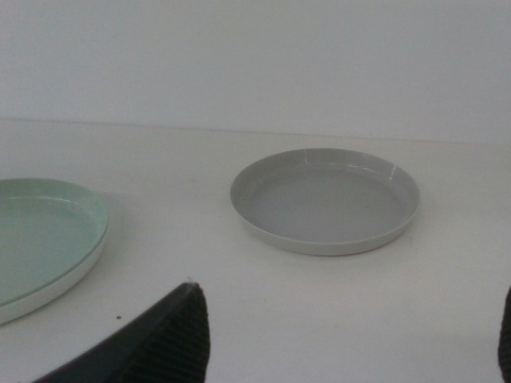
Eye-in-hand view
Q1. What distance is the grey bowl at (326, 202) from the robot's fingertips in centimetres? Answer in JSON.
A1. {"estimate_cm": 35.6}

